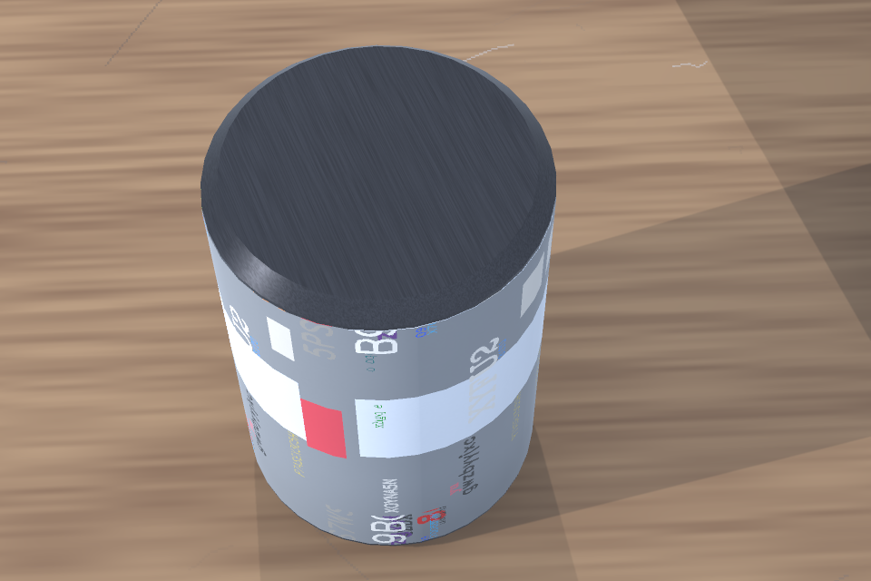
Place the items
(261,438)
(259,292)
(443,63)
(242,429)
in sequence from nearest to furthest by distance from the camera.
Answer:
(259,292)
(443,63)
(261,438)
(242,429)

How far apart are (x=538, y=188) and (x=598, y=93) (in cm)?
16.5

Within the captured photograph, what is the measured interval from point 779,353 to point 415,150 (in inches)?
5.84

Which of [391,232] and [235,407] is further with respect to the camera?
[235,407]

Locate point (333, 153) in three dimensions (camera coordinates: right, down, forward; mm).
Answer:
(-21, -28, 320)

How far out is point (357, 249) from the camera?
307mm

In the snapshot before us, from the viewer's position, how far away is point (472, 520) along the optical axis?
0.389 m

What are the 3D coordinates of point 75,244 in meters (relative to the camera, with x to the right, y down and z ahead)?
(-0.103, -0.013, 0.442)

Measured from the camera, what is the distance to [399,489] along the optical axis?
360 millimetres

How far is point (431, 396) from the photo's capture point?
12.86 inches

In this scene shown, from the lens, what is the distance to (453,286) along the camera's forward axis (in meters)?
0.302

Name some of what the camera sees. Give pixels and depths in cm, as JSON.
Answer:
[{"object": "can", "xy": [384, 285], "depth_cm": 30.2}]

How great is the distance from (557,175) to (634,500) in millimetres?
107

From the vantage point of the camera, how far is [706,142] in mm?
462

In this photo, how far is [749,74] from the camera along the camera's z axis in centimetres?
47.7

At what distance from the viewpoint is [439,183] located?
316mm

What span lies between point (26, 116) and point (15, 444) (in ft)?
0.370

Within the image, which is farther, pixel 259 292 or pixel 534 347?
pixel 534 347
